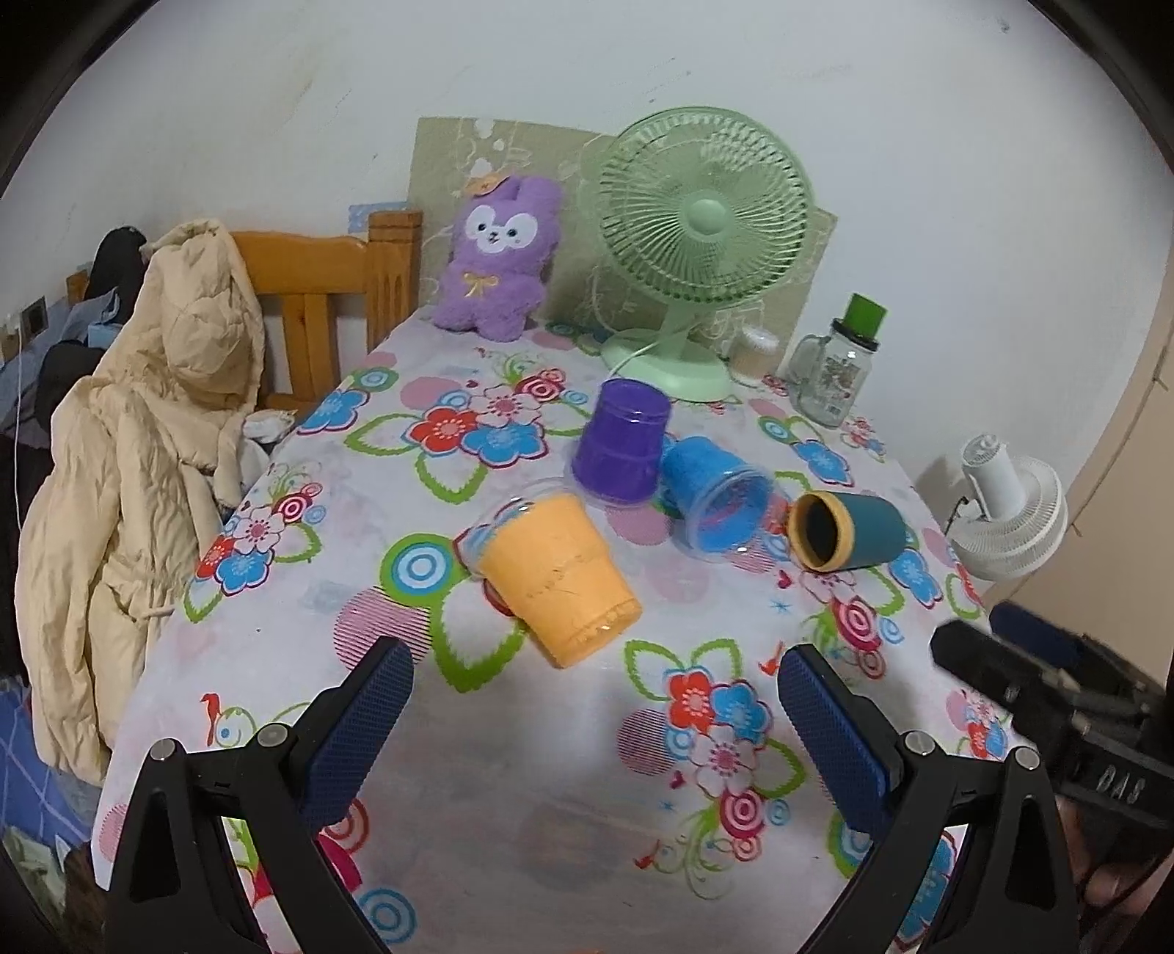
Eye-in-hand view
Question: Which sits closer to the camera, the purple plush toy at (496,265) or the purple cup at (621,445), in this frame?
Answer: The purple cup

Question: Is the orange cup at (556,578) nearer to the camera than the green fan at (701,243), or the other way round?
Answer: The orange cup

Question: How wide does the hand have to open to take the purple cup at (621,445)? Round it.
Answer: 6 centimetres

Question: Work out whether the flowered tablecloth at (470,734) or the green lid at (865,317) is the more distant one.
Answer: The green lid

